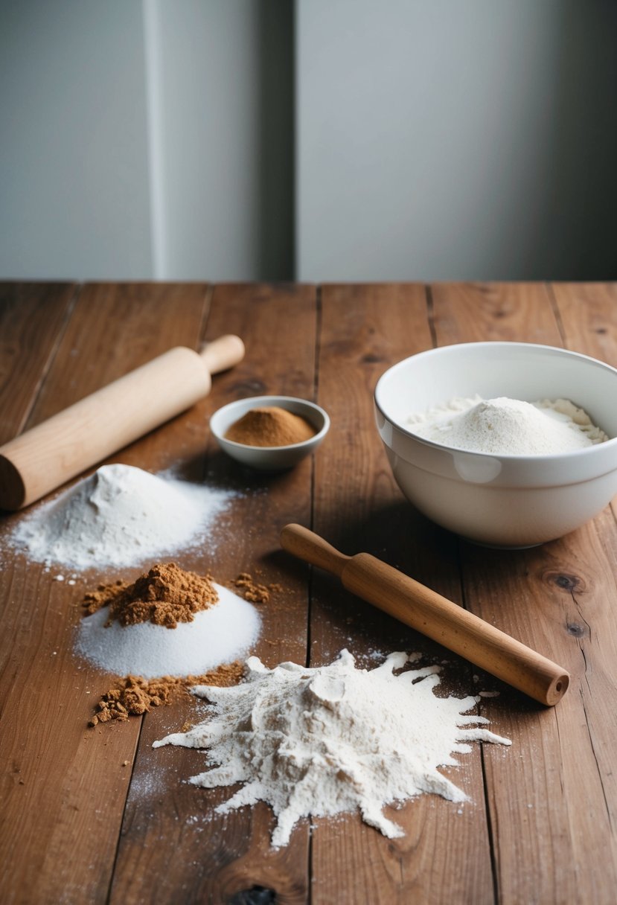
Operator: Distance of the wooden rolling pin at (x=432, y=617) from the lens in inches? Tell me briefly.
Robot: Estimated at 36.4 inches.
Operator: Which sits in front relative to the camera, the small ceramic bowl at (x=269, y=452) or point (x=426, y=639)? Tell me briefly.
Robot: Point (x=426, y=639) is closer.
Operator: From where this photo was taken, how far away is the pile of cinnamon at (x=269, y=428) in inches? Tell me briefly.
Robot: Its depth is about 44.7 inches.
